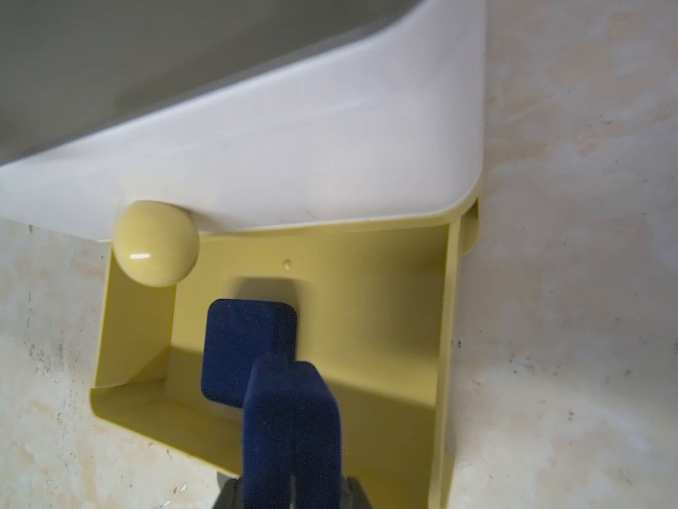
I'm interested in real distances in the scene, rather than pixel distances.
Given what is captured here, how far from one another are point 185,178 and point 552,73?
0.580ft

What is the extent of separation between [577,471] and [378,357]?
91mm

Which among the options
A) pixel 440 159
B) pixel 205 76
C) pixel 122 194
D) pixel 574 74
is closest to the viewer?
pixel 205 76

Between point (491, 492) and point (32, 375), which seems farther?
point (32, 375)

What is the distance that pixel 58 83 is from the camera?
5.4 centimetres

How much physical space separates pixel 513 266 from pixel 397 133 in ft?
0.42

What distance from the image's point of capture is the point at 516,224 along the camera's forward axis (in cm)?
17.6

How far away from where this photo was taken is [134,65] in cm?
5.2

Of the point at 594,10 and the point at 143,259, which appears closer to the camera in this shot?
the point at 143,259

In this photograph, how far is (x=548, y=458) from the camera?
0.503 ft

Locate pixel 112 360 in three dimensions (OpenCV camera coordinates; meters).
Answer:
(-0.141, 0.061, 0.187)

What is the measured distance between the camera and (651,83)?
0.554 feet

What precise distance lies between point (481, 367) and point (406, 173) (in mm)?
118

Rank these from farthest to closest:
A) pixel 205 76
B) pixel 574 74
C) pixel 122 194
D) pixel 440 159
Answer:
1. pixel 574 74
2. pixel 122 194
3. pixel 440 159
4. pixel 205 76

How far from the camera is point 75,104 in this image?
59 mm

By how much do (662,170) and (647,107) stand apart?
0.03 metres

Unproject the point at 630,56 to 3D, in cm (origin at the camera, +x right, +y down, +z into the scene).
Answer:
(12.1, -7.7, 17.3)

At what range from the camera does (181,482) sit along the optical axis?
0.712 feet

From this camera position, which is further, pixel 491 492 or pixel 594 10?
pixel 594 10

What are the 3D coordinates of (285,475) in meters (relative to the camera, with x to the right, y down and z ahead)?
(-0.012, 0.047, 0.071)

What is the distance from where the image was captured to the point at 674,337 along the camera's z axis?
0.15m

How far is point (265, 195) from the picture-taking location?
102mm

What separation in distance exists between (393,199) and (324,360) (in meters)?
0.12
